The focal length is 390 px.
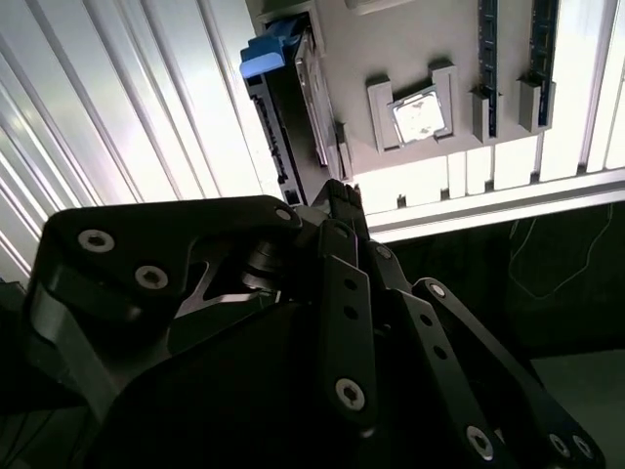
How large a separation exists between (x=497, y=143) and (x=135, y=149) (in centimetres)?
30.8

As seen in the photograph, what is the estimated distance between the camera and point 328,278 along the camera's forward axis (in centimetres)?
9.2

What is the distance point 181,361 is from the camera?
6.5 cm

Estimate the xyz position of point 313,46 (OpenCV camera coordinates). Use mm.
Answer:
(2, -117, 241)

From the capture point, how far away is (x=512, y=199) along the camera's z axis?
358 millimetres

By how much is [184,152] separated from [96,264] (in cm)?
28.6

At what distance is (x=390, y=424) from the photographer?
71mm

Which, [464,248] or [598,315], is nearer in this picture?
[464,248]

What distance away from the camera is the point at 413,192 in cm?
35.4

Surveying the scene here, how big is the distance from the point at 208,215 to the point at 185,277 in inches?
0.96

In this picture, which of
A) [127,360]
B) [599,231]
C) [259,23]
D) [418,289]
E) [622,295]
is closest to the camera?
[127,360]

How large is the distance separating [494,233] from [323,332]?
142.3 cm

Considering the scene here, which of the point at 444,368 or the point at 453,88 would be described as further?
the point at 453,88

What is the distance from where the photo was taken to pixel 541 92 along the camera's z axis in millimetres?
275

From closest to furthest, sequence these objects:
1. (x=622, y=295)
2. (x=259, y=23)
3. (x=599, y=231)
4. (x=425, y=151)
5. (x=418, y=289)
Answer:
(x=418, y=289) → (x=259, y=23) → (x=425, y=151) → (x=599, y=231) → (x=622, y=295)

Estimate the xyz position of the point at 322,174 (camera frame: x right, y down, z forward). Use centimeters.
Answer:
(0.5, -2.6, 17.6)

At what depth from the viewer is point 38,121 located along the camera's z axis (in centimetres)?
32.0

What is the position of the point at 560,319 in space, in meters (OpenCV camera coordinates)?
(1.029, 0.357, 1.583)

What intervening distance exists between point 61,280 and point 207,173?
11.34 inches

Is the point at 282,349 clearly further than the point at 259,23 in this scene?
No

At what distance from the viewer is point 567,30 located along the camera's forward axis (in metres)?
0.28

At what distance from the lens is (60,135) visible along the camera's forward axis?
12.87 inches
